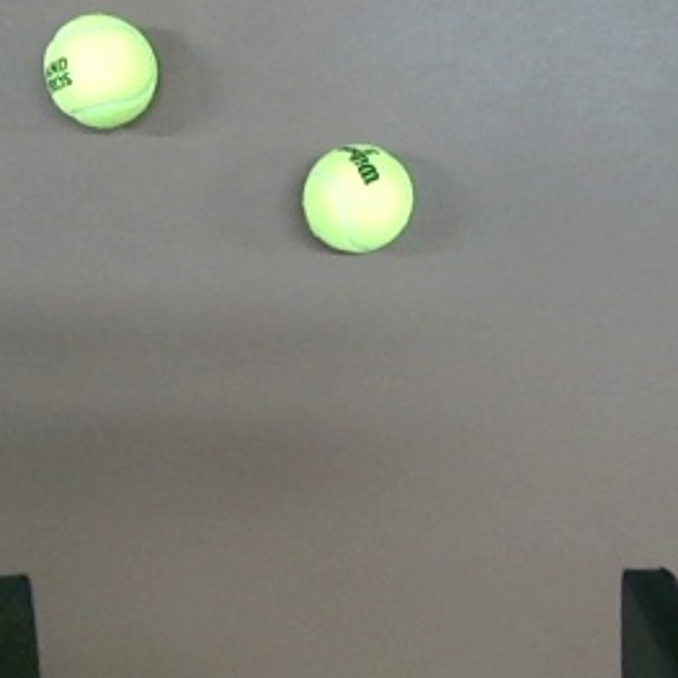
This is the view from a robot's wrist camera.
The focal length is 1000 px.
**Question:** Give me the width of the yellow-green tennis ball at (99, 60), please.
**Answer:** Measured across, the yellow-green tennis ball at (99, 60) comes to 6.5 centimeters.

**Question:** How far does the camera sit from the yellow-green tennis ball at (99, 60)?
**Answer:** The distance between the camera and the yellow-green tennis ball at (99, 60) comes out to 59.1 centimeters.

